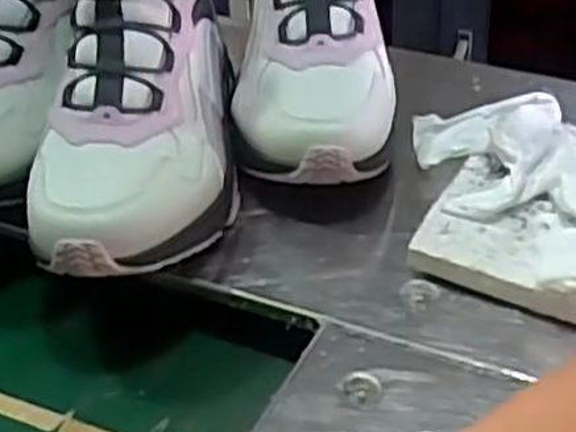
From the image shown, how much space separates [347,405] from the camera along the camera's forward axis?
0.415 m

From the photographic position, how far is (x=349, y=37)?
539 mm

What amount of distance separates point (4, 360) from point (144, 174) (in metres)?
0.123

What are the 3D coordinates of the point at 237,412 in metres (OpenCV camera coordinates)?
(-0.024, 0.096, 0.459)

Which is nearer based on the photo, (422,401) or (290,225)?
(422,401)

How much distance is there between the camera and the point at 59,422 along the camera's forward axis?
458 mm

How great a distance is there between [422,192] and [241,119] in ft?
0.380

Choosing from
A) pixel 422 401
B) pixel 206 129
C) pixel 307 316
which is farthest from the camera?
pixel 206 129

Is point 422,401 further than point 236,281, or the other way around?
point 236,281

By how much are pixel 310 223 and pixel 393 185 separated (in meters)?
0.063

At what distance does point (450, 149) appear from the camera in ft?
1.767

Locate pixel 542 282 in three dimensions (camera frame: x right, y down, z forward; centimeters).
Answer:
(12.1, 3.2, 43.5)

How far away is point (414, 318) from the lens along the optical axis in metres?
0.453

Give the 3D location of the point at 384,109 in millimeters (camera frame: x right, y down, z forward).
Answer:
(55, -61, 522)

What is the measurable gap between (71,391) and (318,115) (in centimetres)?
19.1

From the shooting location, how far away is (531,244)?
468 mm

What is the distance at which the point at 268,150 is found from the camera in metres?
0.512

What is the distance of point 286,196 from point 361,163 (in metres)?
0.050

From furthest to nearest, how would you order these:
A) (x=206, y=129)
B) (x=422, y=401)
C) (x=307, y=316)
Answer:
1. (x=206, y=129)
2. (x=307, y=316)
3. (x=422, y=401)

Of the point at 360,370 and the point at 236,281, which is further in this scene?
the point at 236,281

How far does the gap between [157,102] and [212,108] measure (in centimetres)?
4.6

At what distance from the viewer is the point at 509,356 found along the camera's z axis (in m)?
0.430

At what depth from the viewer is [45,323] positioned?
50.5cm
